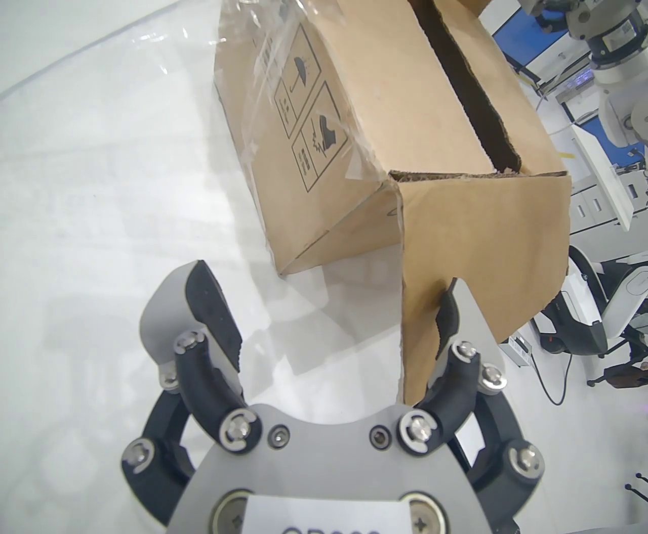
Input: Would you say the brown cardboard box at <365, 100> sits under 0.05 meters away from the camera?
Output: nope
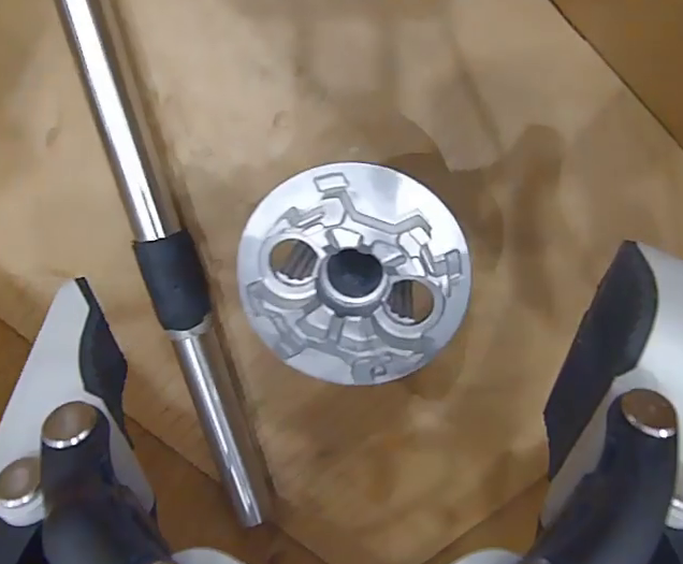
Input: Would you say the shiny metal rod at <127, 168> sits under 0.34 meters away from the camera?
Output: yep
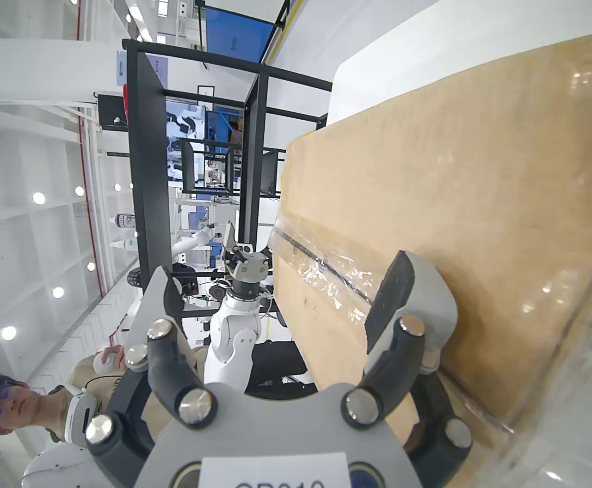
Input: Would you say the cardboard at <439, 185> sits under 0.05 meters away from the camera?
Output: nope
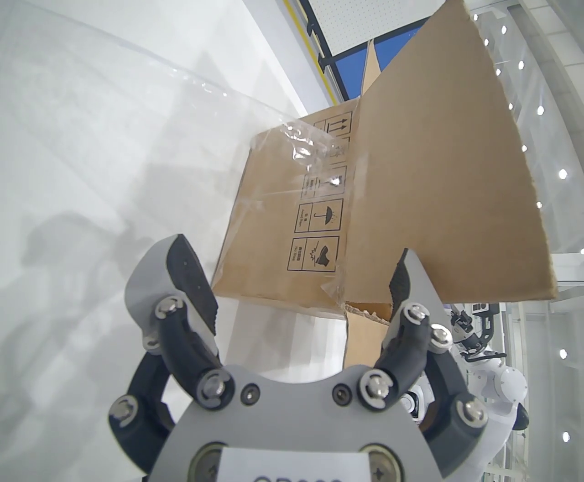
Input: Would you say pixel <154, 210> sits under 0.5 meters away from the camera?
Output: yep
